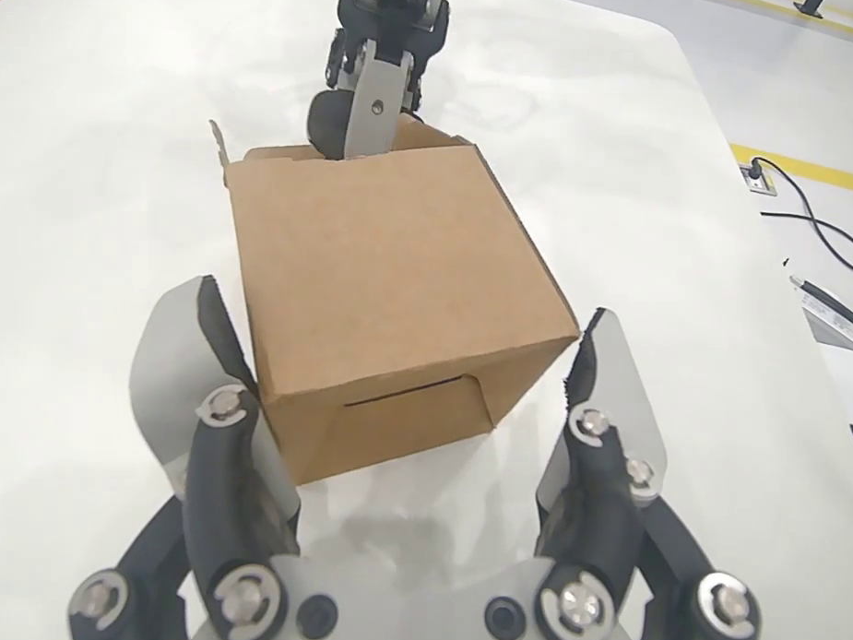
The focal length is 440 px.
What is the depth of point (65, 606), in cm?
12.7
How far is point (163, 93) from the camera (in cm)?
27.9
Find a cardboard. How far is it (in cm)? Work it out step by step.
Pixel: (402, 304)
Edges: (250, 324), (533, 246)
Apparent size = sqrt((533 - 250)**2 + (324 - 246)**2) = 294 px
True size ~ 7.3 cm
Depth = focal length * true size / apparent size = 440 * 7.3 / 294 = 10.9 cm
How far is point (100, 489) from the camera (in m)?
0.148
